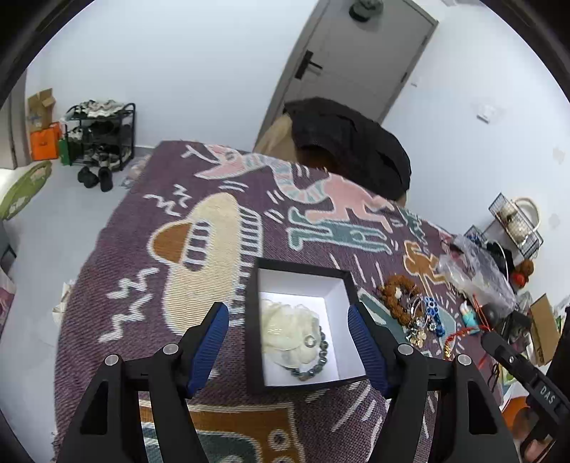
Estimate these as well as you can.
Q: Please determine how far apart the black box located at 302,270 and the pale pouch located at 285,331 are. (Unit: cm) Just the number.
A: 6.2
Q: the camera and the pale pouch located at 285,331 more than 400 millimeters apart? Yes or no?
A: no
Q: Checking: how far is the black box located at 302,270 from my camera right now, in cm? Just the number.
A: 21.7
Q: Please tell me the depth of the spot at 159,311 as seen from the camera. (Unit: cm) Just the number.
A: 17.9
